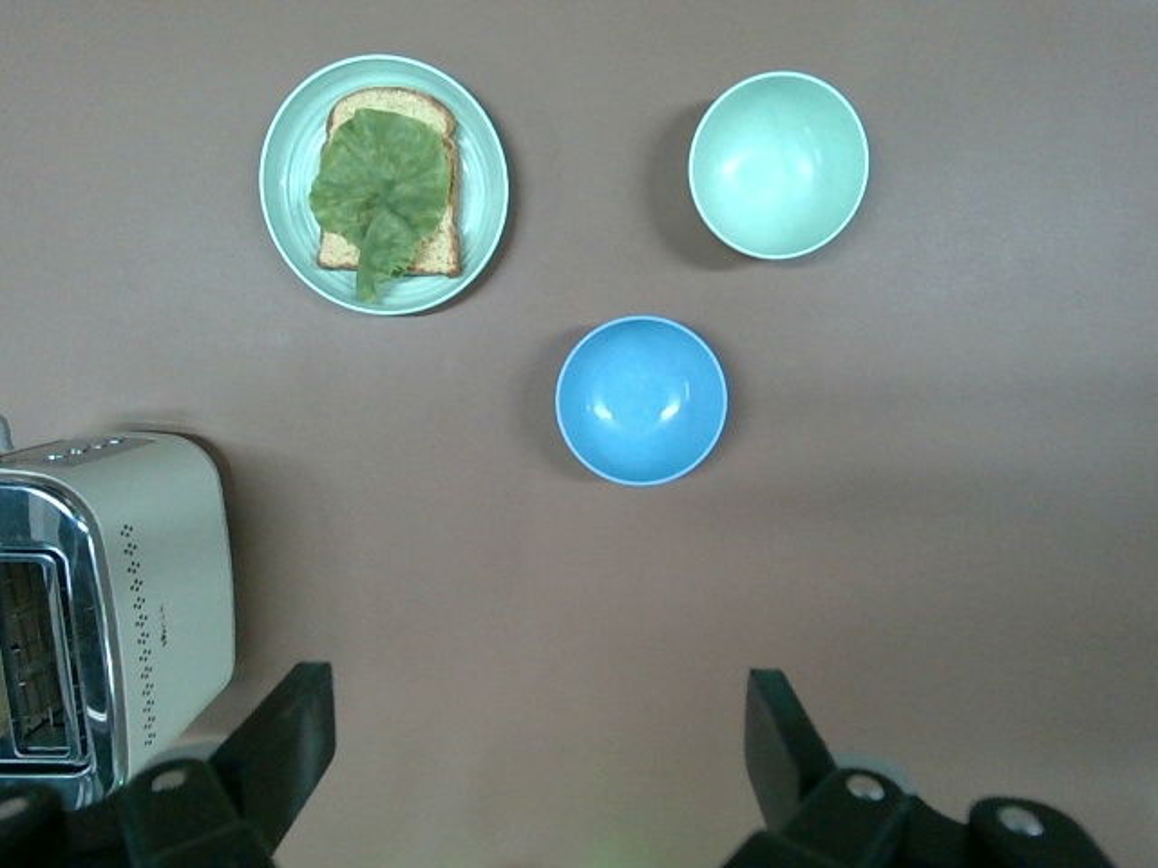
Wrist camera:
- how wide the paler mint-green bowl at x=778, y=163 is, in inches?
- 5.3 inches.
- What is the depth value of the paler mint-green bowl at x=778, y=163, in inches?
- 22.3 inches.
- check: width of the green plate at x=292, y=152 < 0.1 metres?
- No.
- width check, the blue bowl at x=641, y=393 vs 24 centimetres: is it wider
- No.
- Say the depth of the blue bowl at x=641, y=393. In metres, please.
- 0.600 metres.
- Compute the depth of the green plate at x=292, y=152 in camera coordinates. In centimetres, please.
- 56.4 centimetres.
